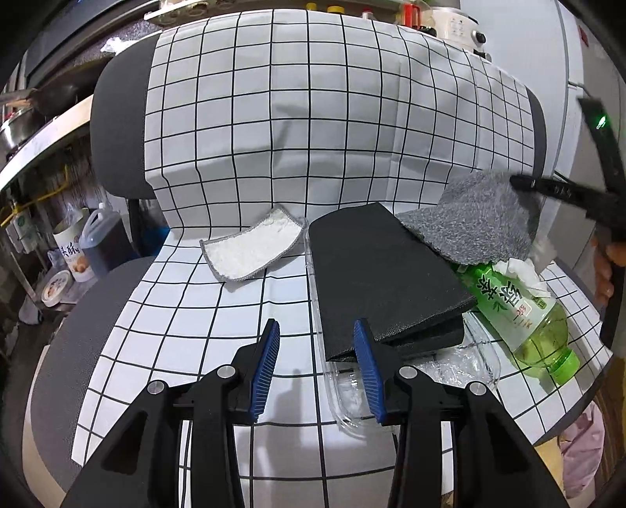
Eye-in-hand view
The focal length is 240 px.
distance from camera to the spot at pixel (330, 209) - 326 millimeters
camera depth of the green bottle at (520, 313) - 142 millimeters
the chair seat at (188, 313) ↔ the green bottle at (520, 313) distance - 304 millimeters
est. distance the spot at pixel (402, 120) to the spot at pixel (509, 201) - 176 millimeters
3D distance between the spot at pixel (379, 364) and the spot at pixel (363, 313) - 75 millimeters
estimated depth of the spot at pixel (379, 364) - 78 millimeters
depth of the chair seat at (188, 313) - 214 millimeters
